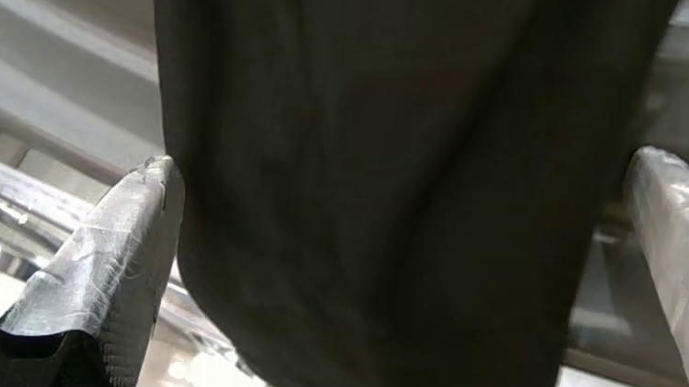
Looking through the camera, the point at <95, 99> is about 16 centimeters away.
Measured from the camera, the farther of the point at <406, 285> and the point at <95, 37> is the point at <95, 37>.
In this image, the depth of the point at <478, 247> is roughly 12 centimeters.
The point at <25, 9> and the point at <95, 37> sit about 2 centimeters from each other.
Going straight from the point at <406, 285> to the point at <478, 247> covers 2 centimeters.
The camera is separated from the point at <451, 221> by 12 centimeters.
